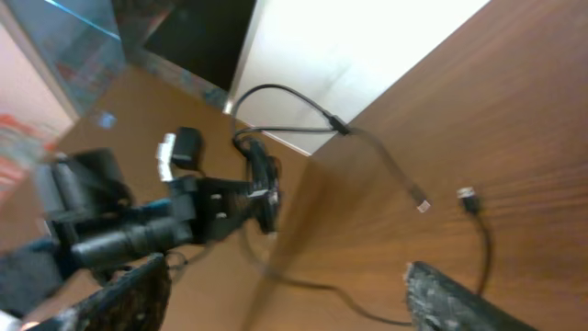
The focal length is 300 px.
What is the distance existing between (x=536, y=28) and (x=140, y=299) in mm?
489

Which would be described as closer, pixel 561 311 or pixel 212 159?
pixel 561 311

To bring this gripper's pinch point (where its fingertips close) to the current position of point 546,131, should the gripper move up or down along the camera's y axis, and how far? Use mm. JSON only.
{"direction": "up", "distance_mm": 67}

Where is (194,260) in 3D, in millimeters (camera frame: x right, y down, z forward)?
(-307, 303, 941)

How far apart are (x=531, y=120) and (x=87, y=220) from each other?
0.47 m

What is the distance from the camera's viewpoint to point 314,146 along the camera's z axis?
111.1 centimetres

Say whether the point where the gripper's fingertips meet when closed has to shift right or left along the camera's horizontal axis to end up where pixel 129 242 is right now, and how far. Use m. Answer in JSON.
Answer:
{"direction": "left", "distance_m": 0.161}

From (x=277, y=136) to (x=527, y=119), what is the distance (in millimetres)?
889

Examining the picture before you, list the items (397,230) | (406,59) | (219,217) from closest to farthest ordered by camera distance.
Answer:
(219,217) → (397,230) → (406,59)

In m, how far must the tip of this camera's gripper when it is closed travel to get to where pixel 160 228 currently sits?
0.24

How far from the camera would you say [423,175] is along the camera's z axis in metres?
0.44

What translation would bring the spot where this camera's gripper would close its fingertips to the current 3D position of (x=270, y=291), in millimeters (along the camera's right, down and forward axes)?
(-59, 323, 744)

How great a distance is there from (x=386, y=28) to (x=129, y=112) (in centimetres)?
85.6

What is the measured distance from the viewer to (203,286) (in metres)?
0.93

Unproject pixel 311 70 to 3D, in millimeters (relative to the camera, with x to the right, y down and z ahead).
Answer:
(55, -253, 798)

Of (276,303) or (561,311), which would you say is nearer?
(561,311)

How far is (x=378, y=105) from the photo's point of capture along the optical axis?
740mm

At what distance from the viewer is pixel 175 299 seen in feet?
2.92

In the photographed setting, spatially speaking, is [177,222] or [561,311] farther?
[177,222]

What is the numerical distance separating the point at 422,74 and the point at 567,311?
48.2 cm

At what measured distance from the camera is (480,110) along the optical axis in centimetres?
38.9

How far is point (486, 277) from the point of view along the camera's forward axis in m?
0.28

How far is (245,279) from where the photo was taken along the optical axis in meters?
0.98

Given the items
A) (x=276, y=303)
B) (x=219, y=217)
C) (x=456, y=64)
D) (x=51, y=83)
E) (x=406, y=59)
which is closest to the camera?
(x=219, y=217)

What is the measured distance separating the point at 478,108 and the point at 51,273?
51.9 cm

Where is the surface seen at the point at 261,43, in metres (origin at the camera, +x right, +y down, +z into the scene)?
(-0.080, -0.319, 0.785)

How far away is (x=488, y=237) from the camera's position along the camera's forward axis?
29.3 cm
